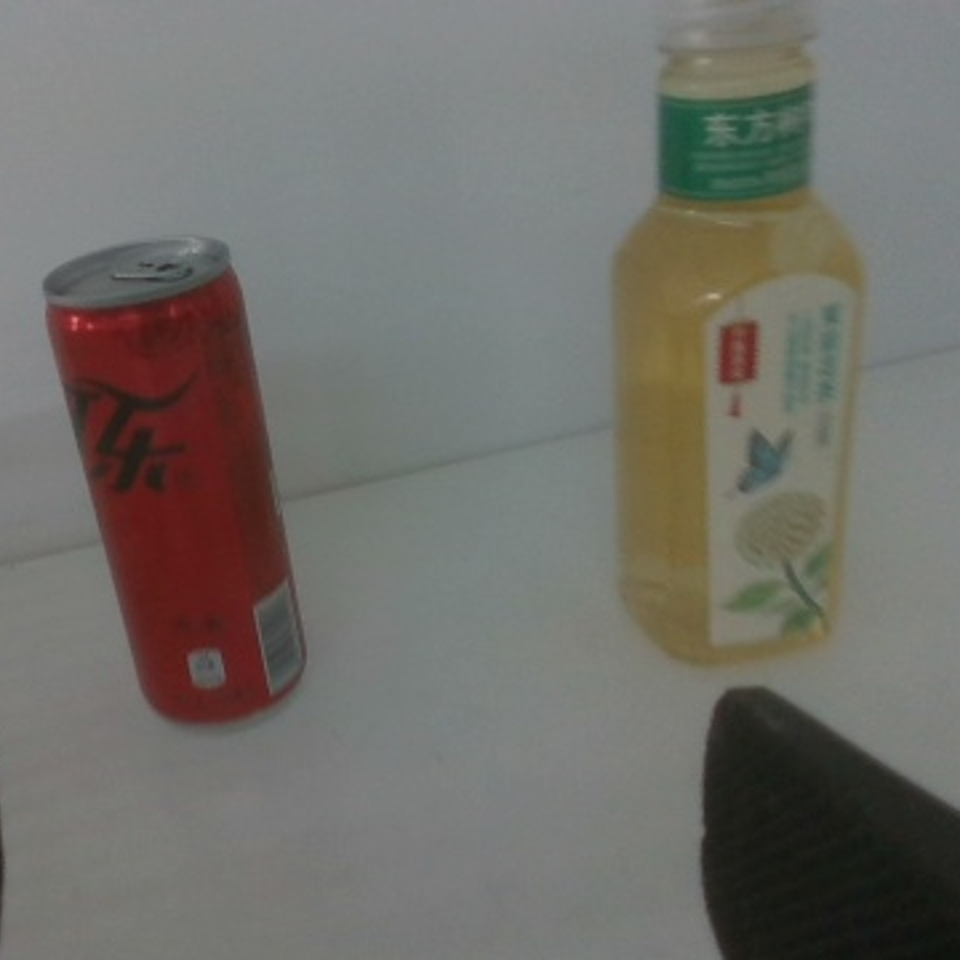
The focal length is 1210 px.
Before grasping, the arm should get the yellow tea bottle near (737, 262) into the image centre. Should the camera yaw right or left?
Right

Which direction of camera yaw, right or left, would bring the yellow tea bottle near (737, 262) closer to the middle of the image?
Right

